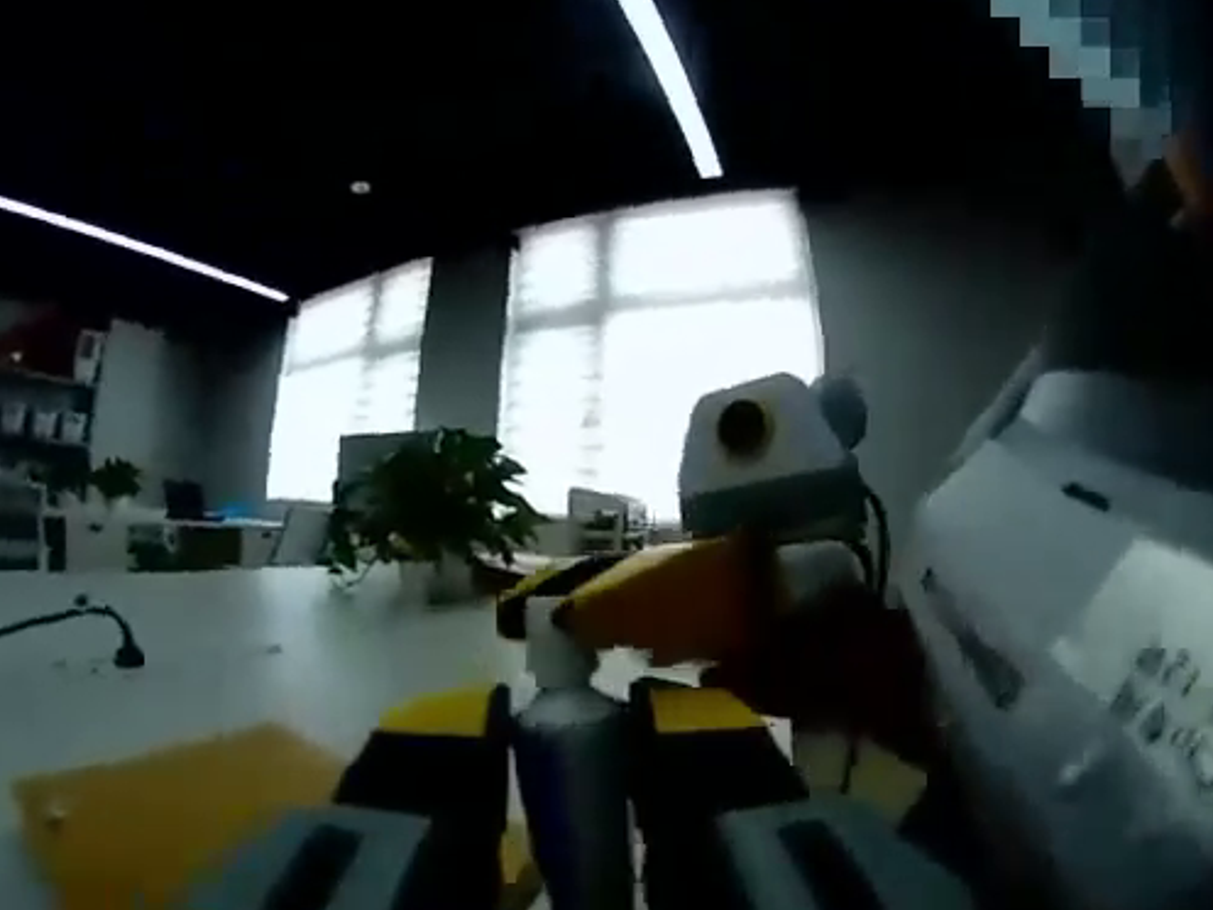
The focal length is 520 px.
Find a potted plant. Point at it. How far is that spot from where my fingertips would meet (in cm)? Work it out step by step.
Where the fingertips would meet: pixel (537, 665), depth ~ 12.4 cm
Potted plant: pixel (438, 502), depth ~ 107.7 cm
Forward = object depth - fingertip depth = 107.7 - 12.4 = 95.3 cm
Right of the fingertips ~ -22.8 cm
Down from the fingertips ~ 2.4 cm
Distance = sqrt(forward**2 + right**2 + down**2) = sqrt(95.3**2 + (-22.8)**2 + 2.4**2) = 98.0 cm
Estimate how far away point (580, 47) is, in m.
2.011
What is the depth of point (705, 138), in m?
2.013
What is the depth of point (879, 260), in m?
2.194
